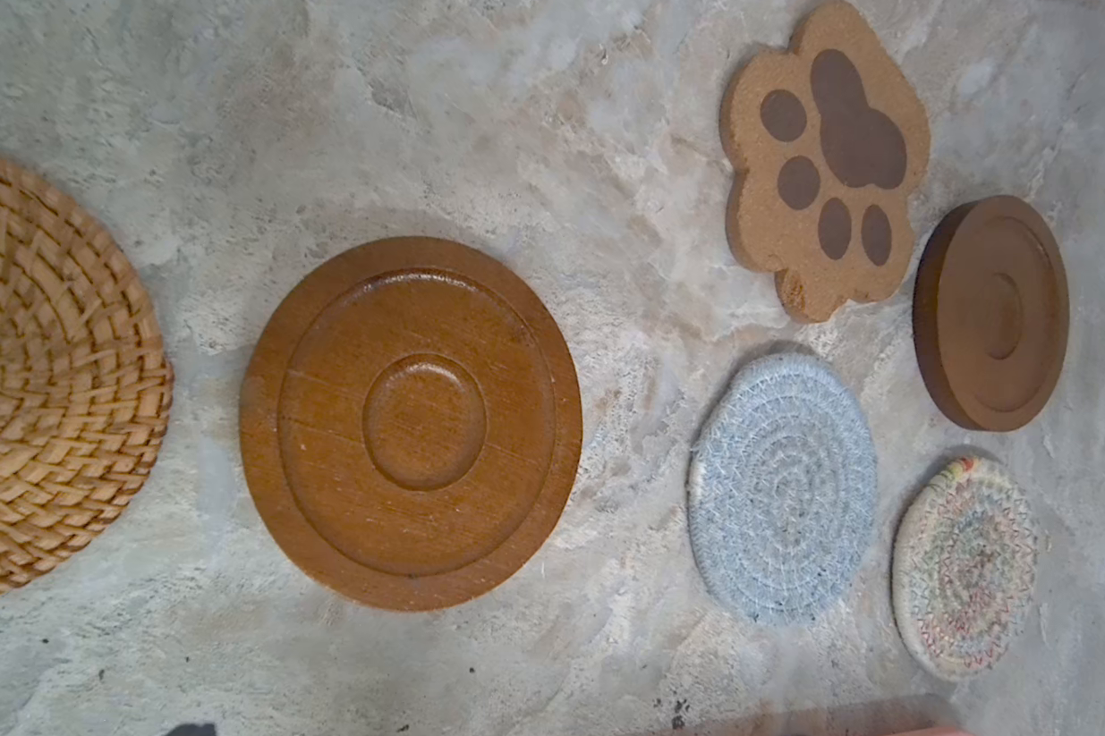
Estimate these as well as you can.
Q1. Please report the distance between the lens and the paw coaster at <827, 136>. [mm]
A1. 263 millimeters

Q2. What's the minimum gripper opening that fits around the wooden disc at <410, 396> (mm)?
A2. 108 millimeters

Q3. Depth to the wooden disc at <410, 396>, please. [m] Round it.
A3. 0.19 meters

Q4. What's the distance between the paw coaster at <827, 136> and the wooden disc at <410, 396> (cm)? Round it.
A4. 22 centimeters

